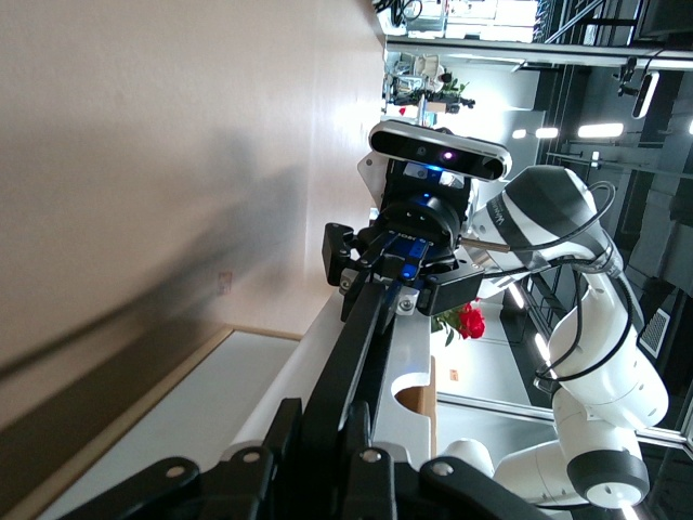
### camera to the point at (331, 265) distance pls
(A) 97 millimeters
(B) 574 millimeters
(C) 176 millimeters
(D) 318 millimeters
D

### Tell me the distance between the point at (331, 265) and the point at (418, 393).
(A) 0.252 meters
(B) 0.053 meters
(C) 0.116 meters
C

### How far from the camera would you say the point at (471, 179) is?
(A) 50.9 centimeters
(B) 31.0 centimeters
B

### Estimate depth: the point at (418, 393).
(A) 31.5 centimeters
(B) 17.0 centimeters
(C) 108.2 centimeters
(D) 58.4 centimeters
A

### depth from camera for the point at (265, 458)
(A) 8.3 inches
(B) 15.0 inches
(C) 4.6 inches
C

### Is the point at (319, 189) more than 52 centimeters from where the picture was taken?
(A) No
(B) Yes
B

